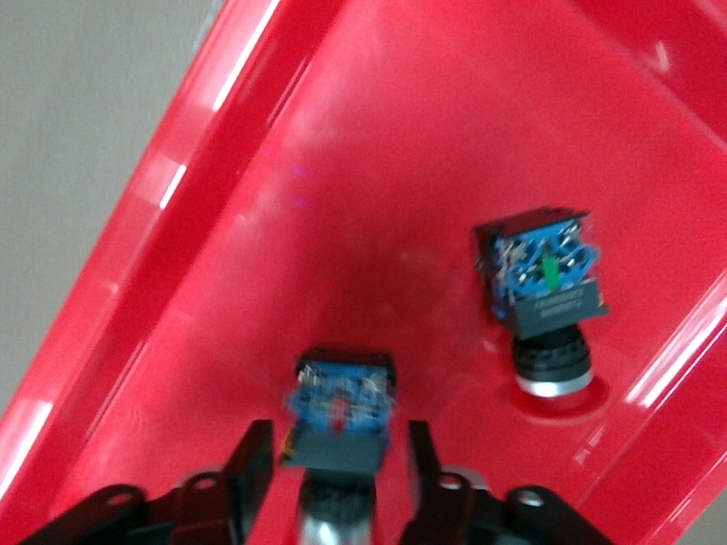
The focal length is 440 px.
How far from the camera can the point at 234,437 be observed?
0.19 m

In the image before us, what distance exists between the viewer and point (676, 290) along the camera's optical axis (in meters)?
0.20

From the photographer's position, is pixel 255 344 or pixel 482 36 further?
pixel 255 344

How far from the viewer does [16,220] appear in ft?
0.50

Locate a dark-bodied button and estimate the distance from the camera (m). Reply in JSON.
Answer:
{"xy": [339, 410], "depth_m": 0.164}

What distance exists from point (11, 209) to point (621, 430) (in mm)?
278

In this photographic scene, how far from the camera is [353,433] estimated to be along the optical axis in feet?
0.53

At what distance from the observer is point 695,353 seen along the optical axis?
8.25 inches

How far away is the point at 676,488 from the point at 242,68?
0.26 meters

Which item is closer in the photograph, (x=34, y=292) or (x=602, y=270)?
(x=34, y=292)

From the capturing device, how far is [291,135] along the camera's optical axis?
0.16 m

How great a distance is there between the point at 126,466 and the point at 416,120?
18.7 centimetres

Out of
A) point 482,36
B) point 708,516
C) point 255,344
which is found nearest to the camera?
point 482,36

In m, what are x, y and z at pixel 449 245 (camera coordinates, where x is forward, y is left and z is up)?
(0.178, -0.033, 0.013)

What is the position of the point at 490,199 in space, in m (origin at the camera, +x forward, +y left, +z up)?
(0.175, -0.049, 0.031)

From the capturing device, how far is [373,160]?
0.543ft

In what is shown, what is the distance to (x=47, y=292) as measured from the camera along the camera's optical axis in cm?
16.1

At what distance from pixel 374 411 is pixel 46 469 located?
0.13 metres
